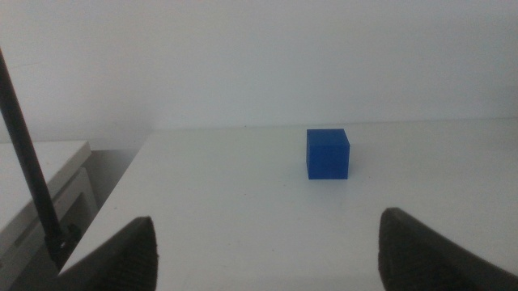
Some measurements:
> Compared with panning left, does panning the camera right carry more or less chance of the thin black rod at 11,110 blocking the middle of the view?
less
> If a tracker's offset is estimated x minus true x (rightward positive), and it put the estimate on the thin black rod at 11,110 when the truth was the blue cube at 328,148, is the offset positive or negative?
negative
